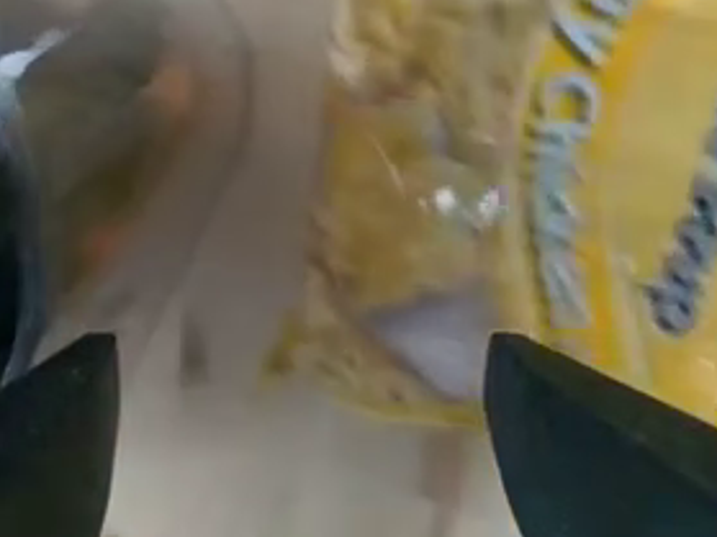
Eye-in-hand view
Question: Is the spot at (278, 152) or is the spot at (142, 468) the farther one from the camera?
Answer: The spot at (142, 468).

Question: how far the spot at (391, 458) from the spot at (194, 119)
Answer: Around 9.7 centimeters.

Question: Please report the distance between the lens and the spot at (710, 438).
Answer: Around 8.1 centimeters.

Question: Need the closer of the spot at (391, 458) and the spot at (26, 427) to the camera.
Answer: The spot at (26, 427).

